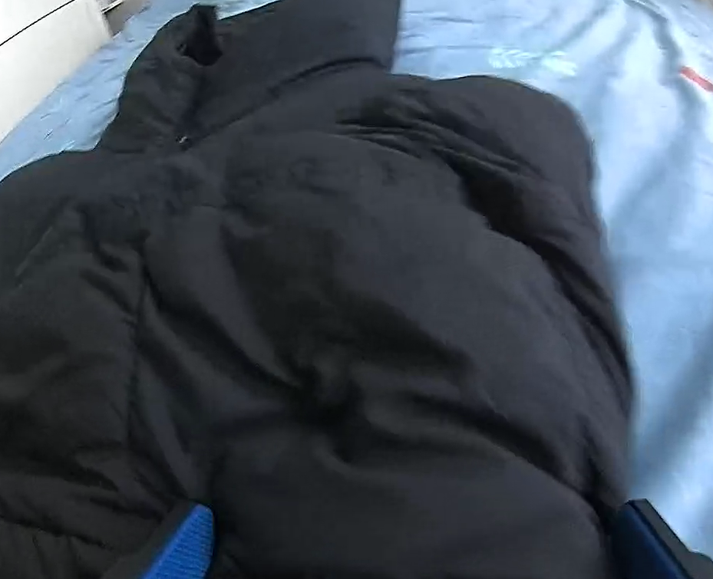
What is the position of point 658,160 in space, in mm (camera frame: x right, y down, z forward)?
(194, -94, 259)

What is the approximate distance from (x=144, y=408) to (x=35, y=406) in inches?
1.71

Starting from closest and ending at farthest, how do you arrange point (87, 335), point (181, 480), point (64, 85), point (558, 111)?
1. point (181, 480)
2. point (87, 335)
3. point (558, 111)
4. point (64, 85)

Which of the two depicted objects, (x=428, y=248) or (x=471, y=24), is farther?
(x=471, y=24)

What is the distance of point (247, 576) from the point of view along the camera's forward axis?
8.9 centimetres

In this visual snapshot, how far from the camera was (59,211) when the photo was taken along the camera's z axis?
0.945ft

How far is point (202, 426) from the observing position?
104 millimetres

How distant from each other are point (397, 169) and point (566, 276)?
0.198 ft

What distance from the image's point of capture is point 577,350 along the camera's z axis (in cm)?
10.9

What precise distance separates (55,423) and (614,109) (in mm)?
388

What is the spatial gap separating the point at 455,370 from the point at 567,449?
0.099 ft

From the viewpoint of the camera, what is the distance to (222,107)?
314 mm

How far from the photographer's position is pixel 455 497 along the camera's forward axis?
0.08 meters

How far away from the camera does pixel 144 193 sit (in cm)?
15.1

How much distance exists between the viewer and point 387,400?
94 millimetres

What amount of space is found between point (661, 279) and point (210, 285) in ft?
0.65

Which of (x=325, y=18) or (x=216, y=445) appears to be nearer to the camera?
(x=216, y=445)

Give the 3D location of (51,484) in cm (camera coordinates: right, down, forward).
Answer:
(-8.8, 4.9, 10.4)

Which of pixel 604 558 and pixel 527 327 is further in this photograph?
pixel 527 327

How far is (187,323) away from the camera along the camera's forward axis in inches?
4.70

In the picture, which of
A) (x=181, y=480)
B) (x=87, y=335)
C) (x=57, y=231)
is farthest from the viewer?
(x=57, y=231)

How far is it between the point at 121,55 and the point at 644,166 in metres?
1.09

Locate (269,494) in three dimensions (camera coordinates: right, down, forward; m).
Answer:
(-0.019, 0.042, 0.091)
